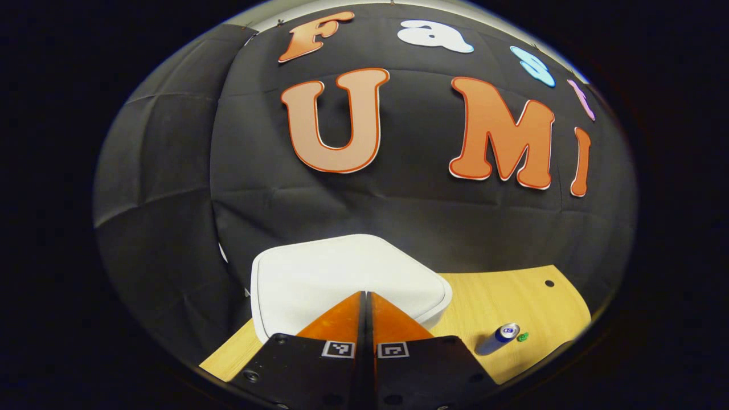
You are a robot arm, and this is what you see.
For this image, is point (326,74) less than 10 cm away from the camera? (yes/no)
no

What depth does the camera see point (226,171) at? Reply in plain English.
In this image, the depth of point (226,171) is roughly 41.2 cm.

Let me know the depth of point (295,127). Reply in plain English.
The estimated depth of point (295,127) from the camera is 33.2 cm.

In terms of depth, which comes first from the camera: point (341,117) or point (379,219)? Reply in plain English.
Looking at point (341,117) and point (379,219), the camera sits closer to point (341,117).

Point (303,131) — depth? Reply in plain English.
The camera sees point (303,131) at a depth of 33.3 cm.

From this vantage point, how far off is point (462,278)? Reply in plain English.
Point (462,278) sits 38.0 cm from the camera.

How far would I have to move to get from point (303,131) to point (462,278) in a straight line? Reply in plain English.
The Euclidean distance from point (303,131) to point (462,278) measures 53.9 cm.

